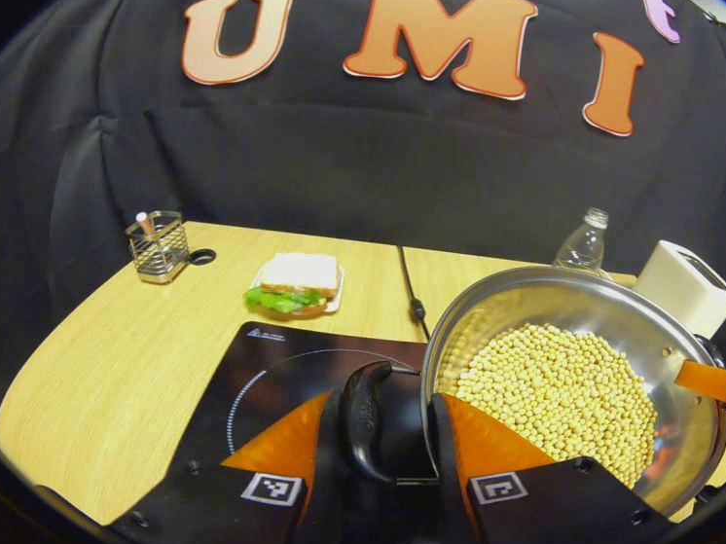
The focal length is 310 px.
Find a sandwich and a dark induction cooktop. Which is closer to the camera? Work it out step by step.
Sandwich: pixel (298, 280), depth ~ 41.8 cm
Dark induction cooktop: pixel (285, 363), depth ~ 27.9 cm
Comparison: 27.9 < 41.8
Closer: dark induction cooktop
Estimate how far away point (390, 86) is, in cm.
51.5
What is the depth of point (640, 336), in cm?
18.7
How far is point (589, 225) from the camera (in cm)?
30.6
